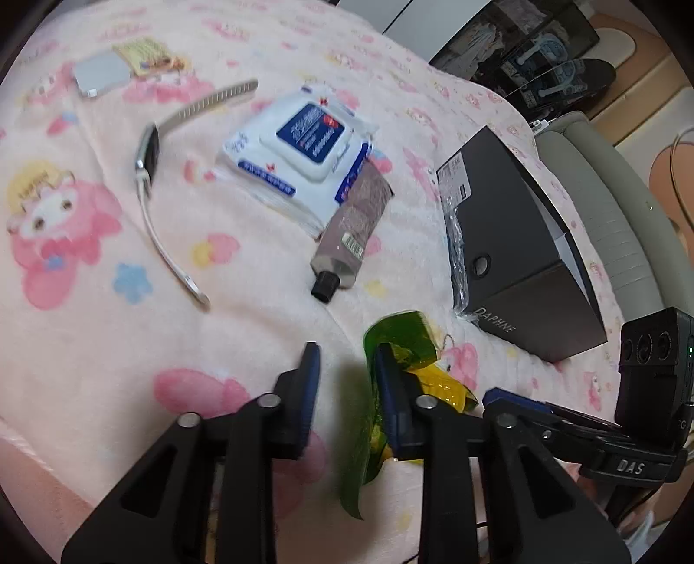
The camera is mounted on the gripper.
(1) The point at (543, 159) is how far from the camera? Measure in centimetres. Tell me briefly.
Solution: About 94.4 cm.
(2) How far from the camera would you say the point at (261, 386) is? Measure in centimetres. Tell me briefly.
Solution: Close to 11.5 cm.
(3) Depth reading at the point at (318, 510)? Measure in centimetres. Tell me briefly.
Solution: About 9.9 cm.
(4) Tell me the distance from the camera to the point at (312, 178). Measure in centimetres. Tell me briefly.
Solution: Estimated at 18.9 cm.
